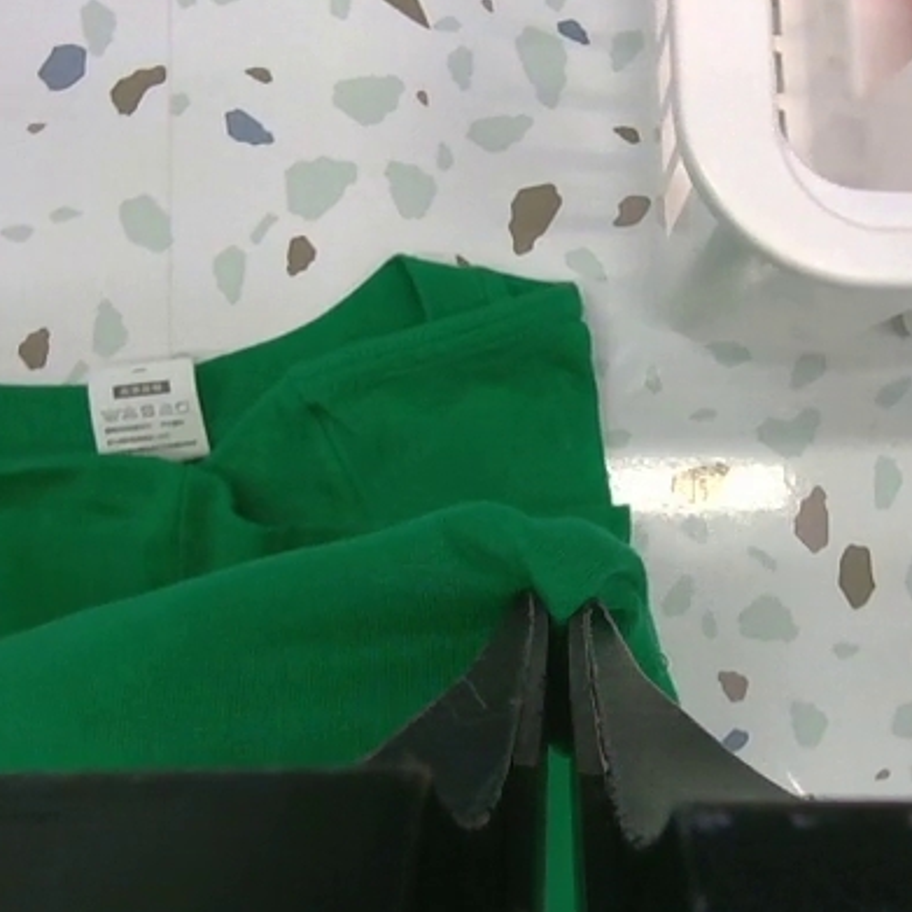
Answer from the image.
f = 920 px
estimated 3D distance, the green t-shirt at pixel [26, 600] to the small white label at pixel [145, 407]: 6 cm.
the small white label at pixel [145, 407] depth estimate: 27 cm.
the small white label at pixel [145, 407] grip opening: 3 cm.
